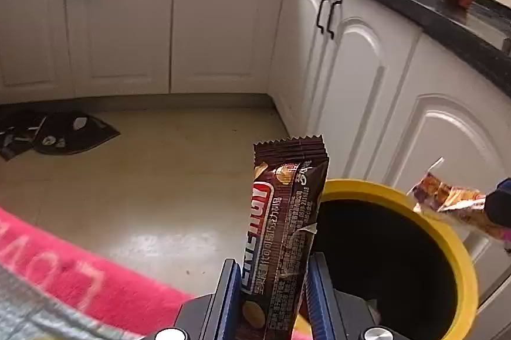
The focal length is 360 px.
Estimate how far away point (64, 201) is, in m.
1.04
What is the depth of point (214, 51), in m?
1.35
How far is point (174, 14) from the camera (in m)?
1.20
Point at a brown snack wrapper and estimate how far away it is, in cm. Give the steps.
Pixel: (284, 246)
Edges: (244, 252), (307, 259)
Size in the image = √((307 − 244)² + (259 − 252)²) = 63 px
Real size ≈ 1.9 cm
Distance = focal length × real size ÷ size in the image = 360 × 1.9 ÷ 63 = 10.9 cm
